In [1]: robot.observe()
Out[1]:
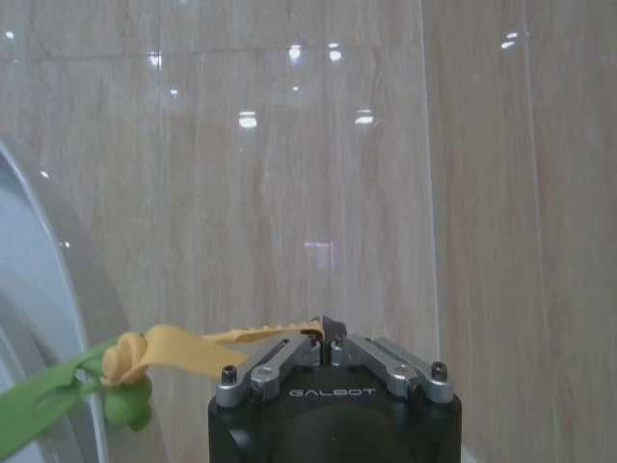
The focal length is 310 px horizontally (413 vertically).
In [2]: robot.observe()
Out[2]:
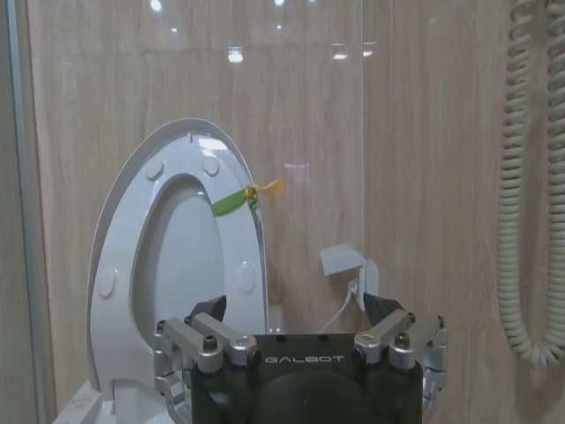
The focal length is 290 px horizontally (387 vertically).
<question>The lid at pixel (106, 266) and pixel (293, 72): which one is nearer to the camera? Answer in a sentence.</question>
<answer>In this photo, of the lid at pixel (106, 266) and pixel (293, 72), the one closer to the camera is the lid at pixel (106, 266).</answer>
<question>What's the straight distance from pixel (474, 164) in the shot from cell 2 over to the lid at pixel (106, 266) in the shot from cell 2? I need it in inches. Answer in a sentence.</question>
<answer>Taking depth into account, pixel (474, 164) in the shot from cell 2 and the lid at pixel (106, 266) in the shot from cell 2 are 26.9 inches apart.</answer>
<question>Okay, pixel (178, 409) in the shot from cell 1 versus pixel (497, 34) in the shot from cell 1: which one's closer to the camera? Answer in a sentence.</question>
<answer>Between pixel (178, 409) in the shot from cell 1 and pixel (497, 34) in the shot from cell 1, the one closer to the camera is pixel (497, 34) in the shot from cell 1.</answer>
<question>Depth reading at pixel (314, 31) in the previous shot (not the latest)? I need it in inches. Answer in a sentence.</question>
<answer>The distance between the lens and pixel (314, 31) in the previous shot (not the latest) is 24.4 inches.</answer>
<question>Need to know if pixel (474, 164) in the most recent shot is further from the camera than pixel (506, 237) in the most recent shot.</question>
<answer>Yes</answer>
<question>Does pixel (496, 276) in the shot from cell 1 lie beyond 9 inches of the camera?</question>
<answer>Yes</answer>
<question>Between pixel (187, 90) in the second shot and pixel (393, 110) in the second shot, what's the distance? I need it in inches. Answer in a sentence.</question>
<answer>Taking depth into account, pixel (187, 90) in the second shot and pixel (393, 110) in the second shot are 24.4 inches apart.</answer>
